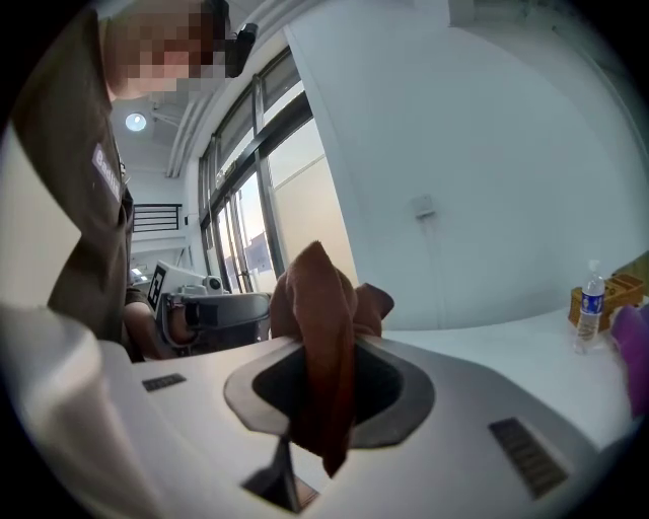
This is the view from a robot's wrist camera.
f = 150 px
1. Would you say pixel (x=236, y=302) is behind the cloth near (x=322, y=323), depth-wise, from the camera's view?
(A) No
(B) Yes
B
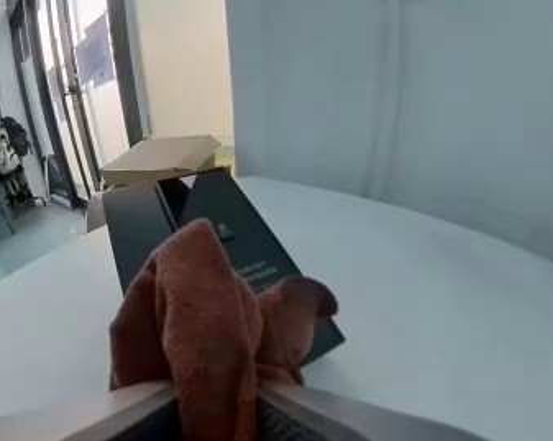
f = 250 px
2. Would you say the cloth near (x=199, y=307) is behind pixel (x=409, y=66), depth-wise, from the camera's view?
(A) Yes
(B) No
B
